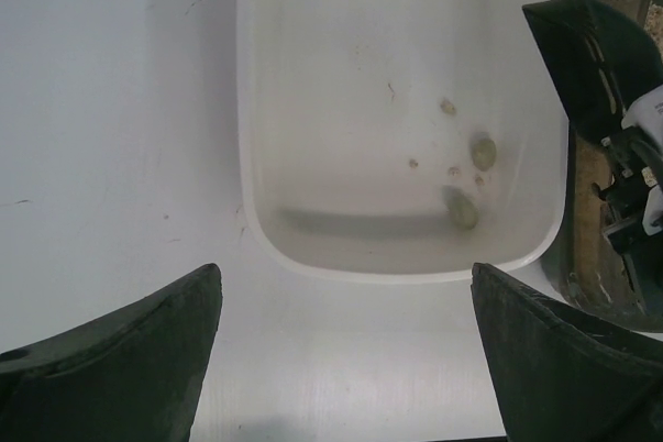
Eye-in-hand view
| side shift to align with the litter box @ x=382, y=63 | 3.3 centimetres right. |
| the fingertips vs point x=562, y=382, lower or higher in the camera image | Higher. |
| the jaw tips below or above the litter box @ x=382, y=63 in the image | Below. |
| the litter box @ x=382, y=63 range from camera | 41.4 centimetres. |
